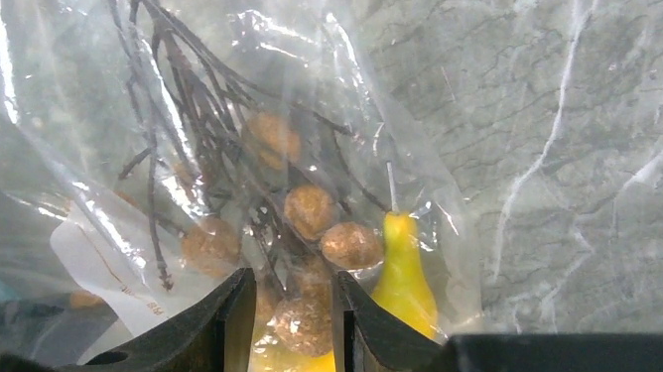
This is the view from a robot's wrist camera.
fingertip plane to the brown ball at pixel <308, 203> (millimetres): 32
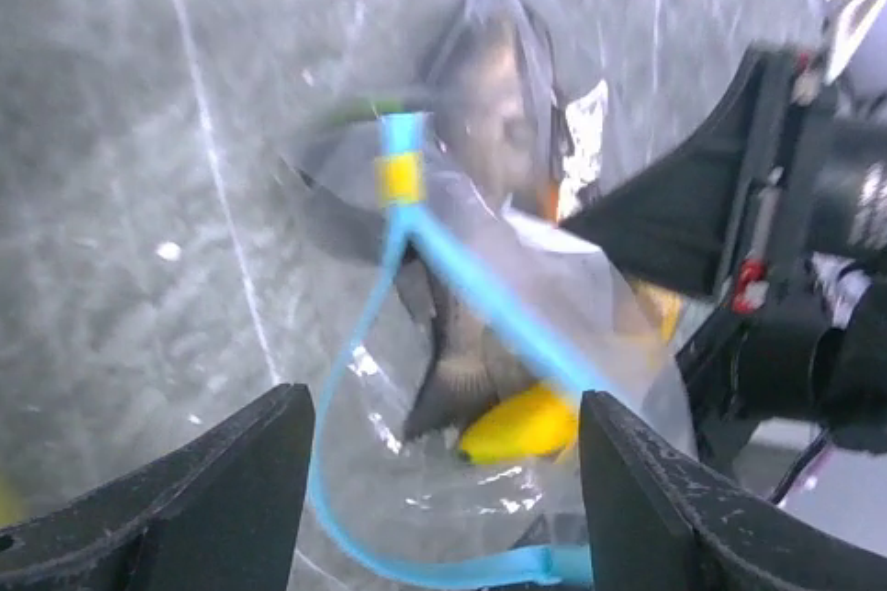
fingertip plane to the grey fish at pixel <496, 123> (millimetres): 210
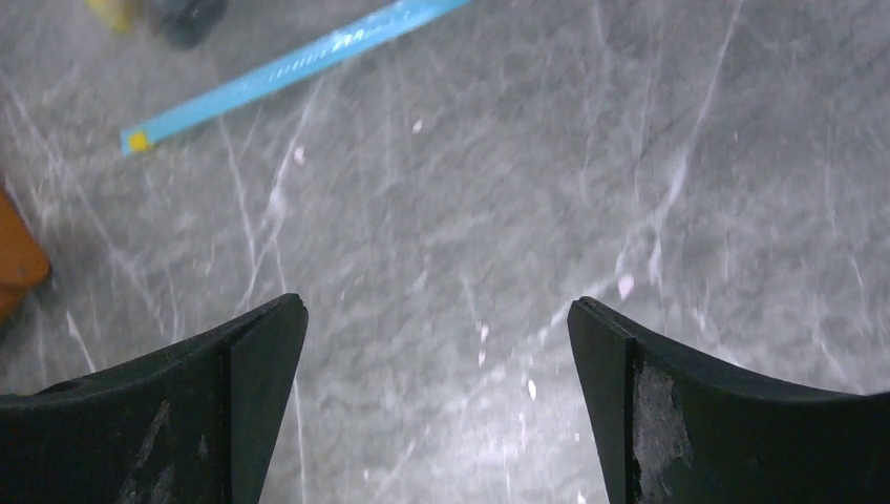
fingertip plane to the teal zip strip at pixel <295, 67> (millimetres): 164
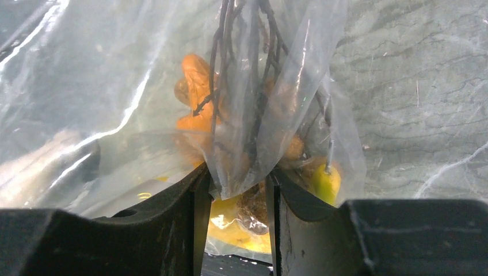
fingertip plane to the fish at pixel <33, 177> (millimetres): 53
